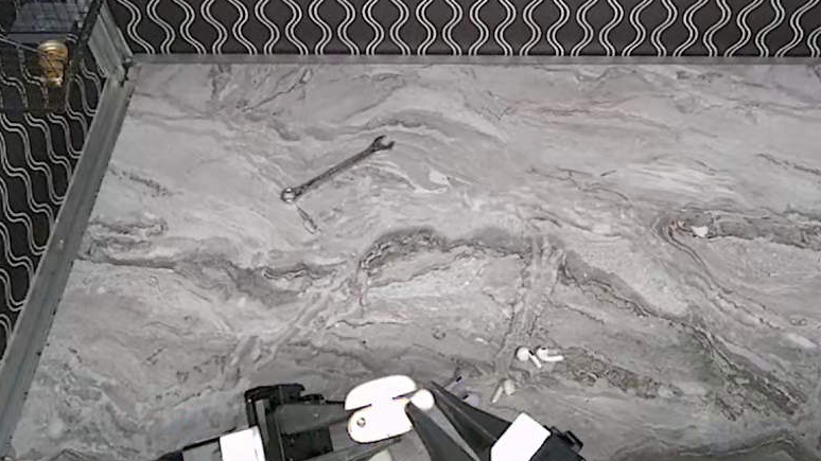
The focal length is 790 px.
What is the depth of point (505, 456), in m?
0.45
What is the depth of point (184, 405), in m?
0.89
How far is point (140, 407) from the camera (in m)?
0.89
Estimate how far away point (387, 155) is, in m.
1.12
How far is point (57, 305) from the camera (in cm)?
98.0
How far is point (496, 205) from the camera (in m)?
1.06
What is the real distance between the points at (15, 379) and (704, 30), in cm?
107.0
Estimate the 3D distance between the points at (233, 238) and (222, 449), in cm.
54.9
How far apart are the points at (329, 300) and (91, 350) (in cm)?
28.3
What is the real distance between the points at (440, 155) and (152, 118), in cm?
43.0
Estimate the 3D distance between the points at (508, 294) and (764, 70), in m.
0.57
